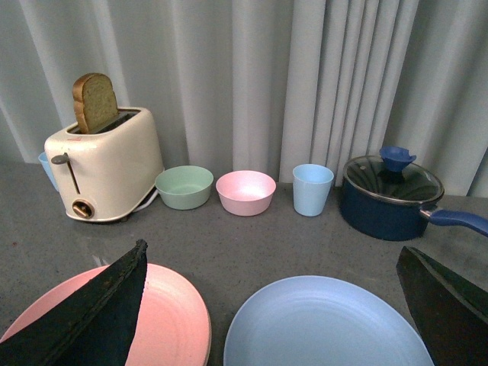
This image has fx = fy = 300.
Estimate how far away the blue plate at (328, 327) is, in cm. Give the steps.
Real span ≈ 20.8 cm
Opposite edges: (232, 320), (406, 320)
Apparent span = 406 − 232 = 174 px
Distance = focal length × real span / apparent span = 300 × 20.8 / 174 = 35.9 cm
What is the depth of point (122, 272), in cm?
8.2
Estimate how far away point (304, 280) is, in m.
0.414
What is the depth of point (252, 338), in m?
0.355
